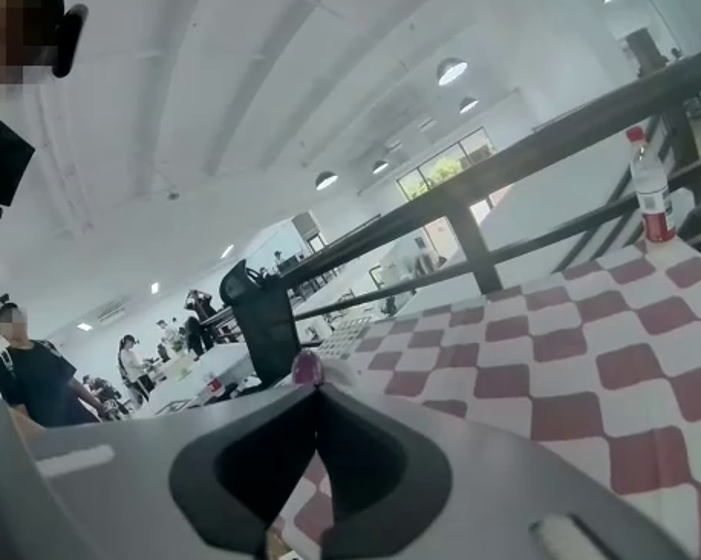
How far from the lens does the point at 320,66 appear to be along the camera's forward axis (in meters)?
3.001

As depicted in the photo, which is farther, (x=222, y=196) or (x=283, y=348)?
(x=222, y=196)

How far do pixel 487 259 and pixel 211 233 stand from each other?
197.84 inches

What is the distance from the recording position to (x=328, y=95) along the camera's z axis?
369.1cm

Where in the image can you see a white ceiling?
[291, 45]

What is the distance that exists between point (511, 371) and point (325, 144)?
6.073 m

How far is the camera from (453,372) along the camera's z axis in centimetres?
39.7

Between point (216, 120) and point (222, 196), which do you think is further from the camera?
point (222, 196)

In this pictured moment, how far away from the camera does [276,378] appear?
1083 mm

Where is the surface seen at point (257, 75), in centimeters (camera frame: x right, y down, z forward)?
(-129.9, -308.8, 261.2)

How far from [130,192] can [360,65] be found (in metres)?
4.737

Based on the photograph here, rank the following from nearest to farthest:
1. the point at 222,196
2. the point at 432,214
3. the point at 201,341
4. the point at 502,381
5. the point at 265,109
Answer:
the point at 502,381 → the point at 432,214 → the point at 201,341 → the point at 265,109 → the point at 222,196

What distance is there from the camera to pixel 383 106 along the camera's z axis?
4566 mm

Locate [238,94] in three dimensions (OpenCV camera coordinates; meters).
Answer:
(-1.668, -2.916, 2.748)

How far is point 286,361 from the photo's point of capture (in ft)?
3.348

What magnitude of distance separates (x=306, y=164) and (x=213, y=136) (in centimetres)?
272.5

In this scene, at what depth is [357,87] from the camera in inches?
150.91

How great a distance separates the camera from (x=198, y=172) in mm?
3759
